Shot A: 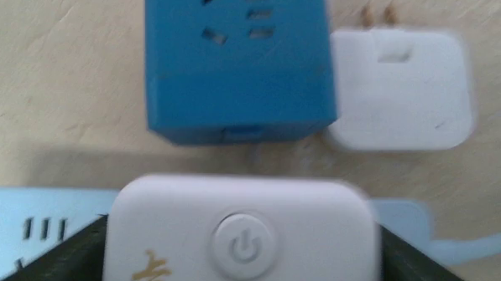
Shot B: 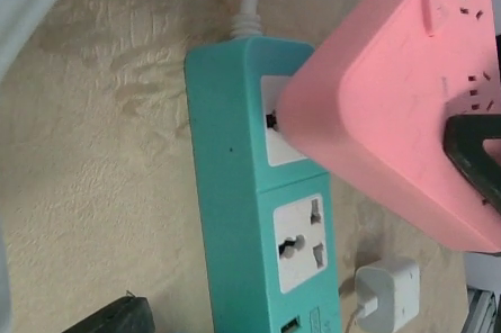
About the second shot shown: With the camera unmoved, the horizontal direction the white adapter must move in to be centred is left.
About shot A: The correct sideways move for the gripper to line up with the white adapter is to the right.
